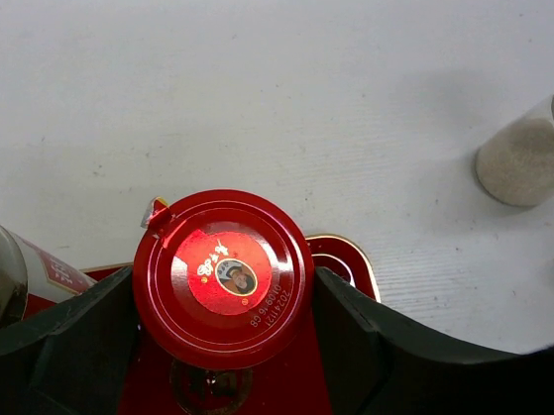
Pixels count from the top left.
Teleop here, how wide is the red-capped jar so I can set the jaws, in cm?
6
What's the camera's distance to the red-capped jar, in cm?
13
